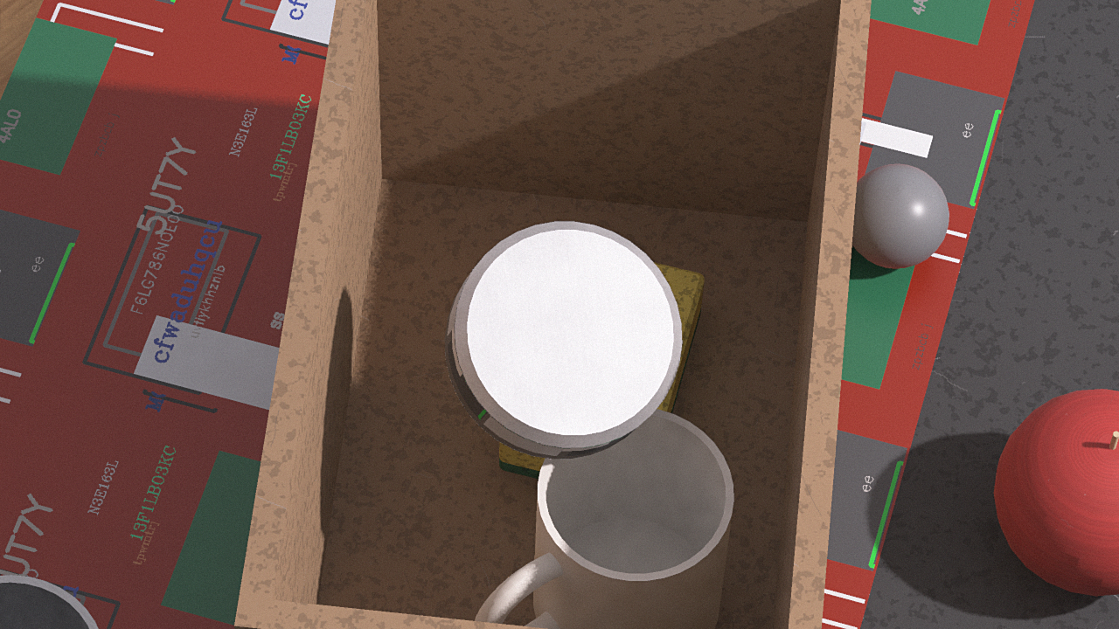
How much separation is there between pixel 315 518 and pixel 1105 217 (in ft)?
1.222

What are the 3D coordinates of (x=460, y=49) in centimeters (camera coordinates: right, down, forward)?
(-3.9, -10.4, 155.1)

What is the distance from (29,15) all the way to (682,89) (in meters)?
1.287

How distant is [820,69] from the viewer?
1537 millimetres

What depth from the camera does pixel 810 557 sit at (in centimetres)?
137.0

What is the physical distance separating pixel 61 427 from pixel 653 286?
0.886 ft

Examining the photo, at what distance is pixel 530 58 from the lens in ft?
5.090

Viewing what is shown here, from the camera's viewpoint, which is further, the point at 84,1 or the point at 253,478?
the point at 84,1

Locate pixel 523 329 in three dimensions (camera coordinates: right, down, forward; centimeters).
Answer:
(-1.3, 0.6, 144.7)

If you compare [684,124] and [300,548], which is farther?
[684,124]

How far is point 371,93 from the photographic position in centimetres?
154.6

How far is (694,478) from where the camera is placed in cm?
150.8

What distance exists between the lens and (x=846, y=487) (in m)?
1.576

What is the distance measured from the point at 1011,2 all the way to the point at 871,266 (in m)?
0.149

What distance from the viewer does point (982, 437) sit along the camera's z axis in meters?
1.590

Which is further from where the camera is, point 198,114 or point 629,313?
point 198,114

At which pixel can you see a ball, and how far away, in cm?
[899, 216], 159.4 cm

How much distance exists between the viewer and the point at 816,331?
4.644 feet
